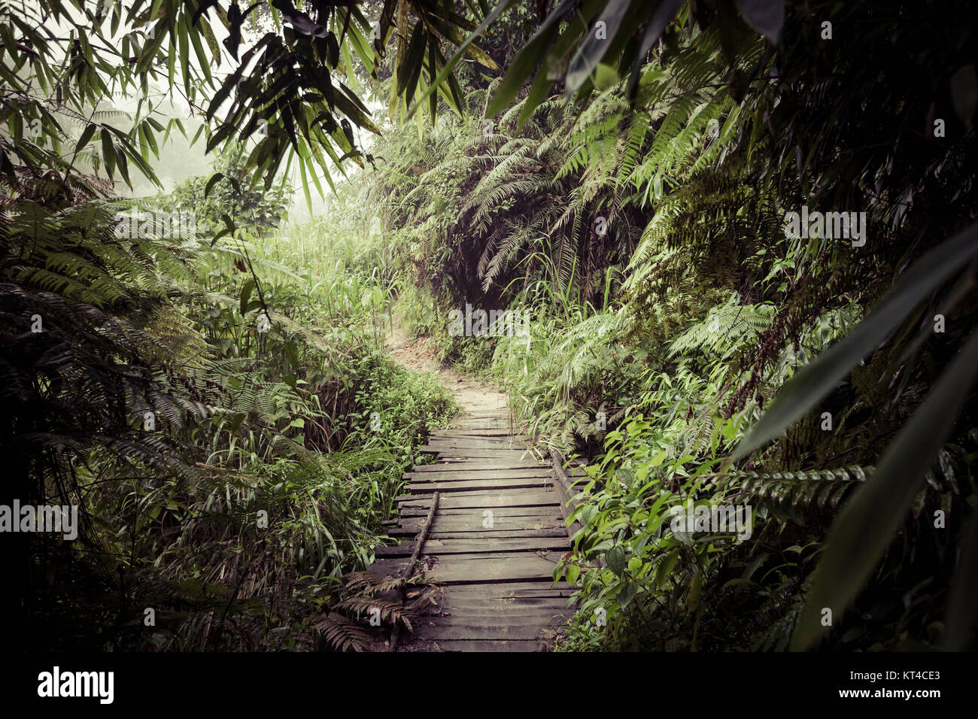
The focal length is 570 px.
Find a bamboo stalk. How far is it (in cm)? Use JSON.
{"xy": [414, 562], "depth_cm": 324.1}
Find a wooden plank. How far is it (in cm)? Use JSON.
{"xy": [478, 568], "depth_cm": 320.9}
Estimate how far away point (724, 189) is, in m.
1.810
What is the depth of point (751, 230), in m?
1.856
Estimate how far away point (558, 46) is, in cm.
113.8
